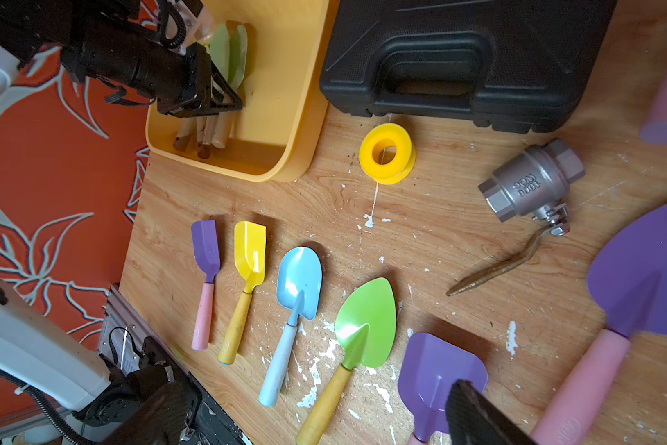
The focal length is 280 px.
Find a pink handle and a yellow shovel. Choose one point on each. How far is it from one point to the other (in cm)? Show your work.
Pink handle: at (566, 421), depth: about 20.5 cm
Yellow shovel: at (249, 232), depth: about 41.4 cm
Difference in the image plane: about 31.8 cm
Depth difference = 41.4 - 20.5 = 20.9 cm
Straight-line distance = sqrt(difference in the image plane^2 + depth difference^2) = sqrt(31.8^2 + 20.9^2) = 38.1 cm
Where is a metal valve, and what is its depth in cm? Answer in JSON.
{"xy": [528, 187], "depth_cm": 21.9}
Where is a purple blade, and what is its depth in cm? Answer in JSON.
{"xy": [203, 229], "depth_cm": 47.4}
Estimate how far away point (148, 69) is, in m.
0.345
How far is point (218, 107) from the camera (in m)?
0.427
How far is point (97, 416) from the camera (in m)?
0.407
